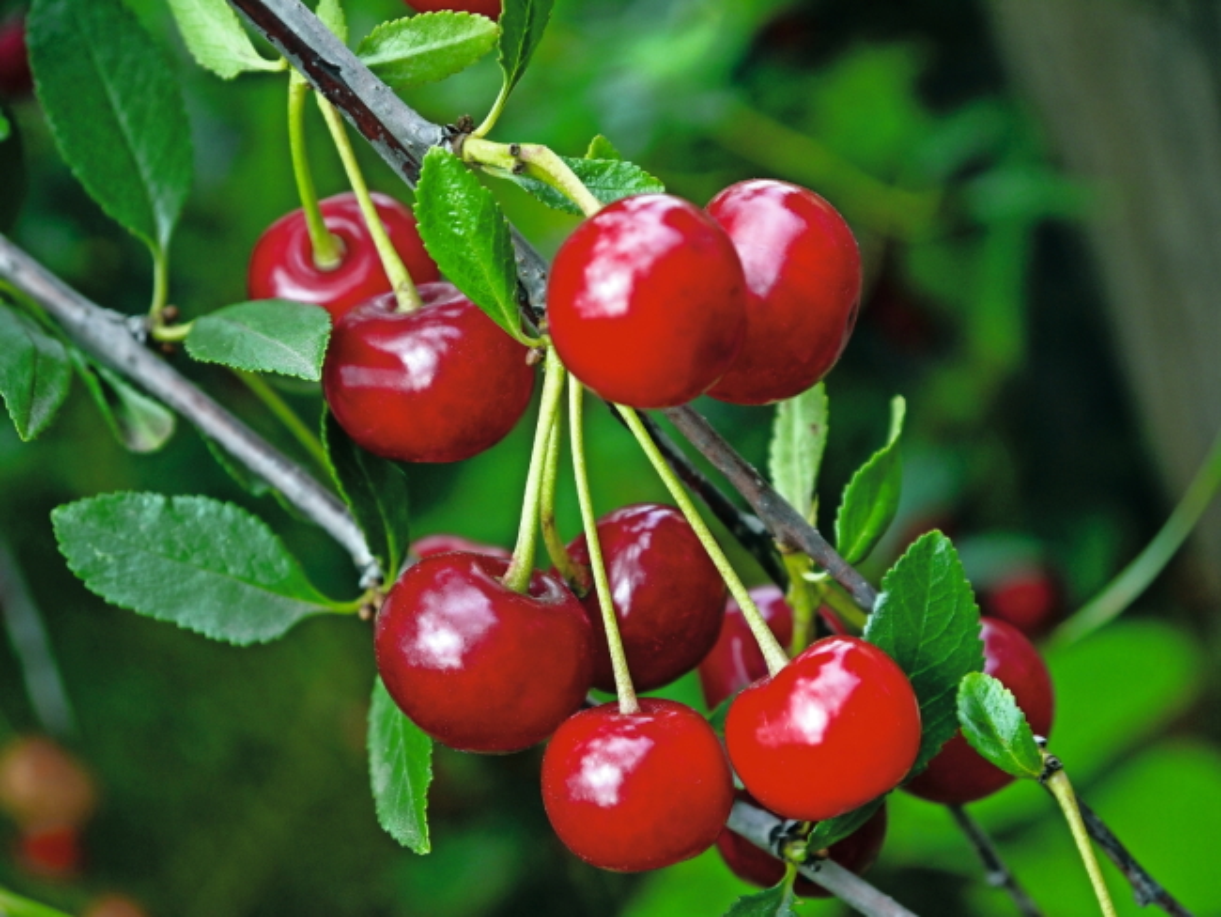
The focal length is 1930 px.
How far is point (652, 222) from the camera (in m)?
0.155
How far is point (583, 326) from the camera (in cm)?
15.8
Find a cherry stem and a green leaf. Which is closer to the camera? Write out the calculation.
Cherry stem: pixel (594, 553), depth ~ 18.3 cm
Green leaf: pixel (186, 564), depth ~ 21.5 cm
Depths: 18.3 < 21.5
Closer: cherry stem
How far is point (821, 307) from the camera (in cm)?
17.7
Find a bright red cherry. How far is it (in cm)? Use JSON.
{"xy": [788, 288], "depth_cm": 17.6}
